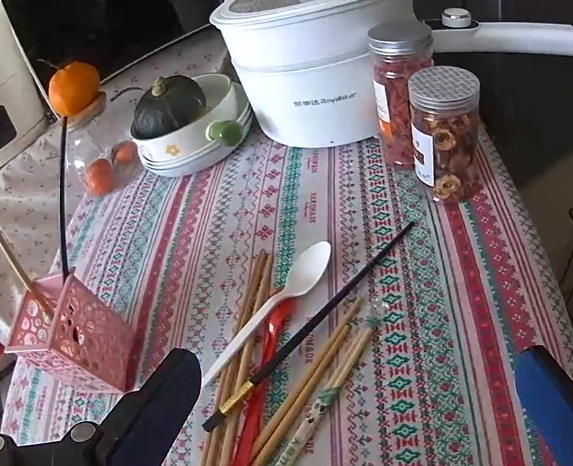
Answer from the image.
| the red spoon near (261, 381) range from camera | 0.263 meters |
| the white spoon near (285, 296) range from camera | 0.305 meters |
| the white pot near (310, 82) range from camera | 0.348 meters |
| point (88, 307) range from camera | 0.289 meters |
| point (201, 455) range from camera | 0.247 meters |
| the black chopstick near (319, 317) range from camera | 0.285 meters |
